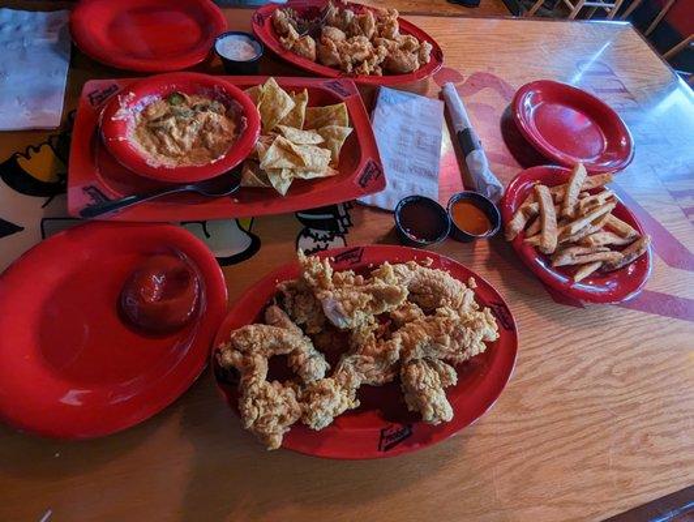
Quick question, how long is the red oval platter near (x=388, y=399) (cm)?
25.4

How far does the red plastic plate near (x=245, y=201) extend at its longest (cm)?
31.2

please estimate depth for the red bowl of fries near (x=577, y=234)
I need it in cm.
66.1

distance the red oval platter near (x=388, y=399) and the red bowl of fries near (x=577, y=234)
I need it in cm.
28.6

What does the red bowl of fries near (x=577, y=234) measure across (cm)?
18.1

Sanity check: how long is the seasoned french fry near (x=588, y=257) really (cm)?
7.4

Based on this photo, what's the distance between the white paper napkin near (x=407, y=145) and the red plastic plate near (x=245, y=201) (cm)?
21.9

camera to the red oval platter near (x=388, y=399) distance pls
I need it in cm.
53.6

